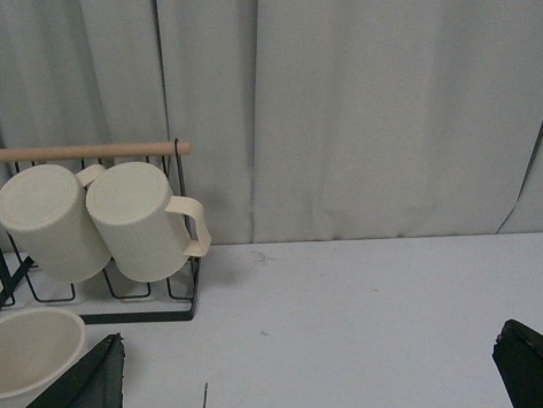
Is the cup positioned less than 0.8 m from the arm's fingertips? (Y/N) Y
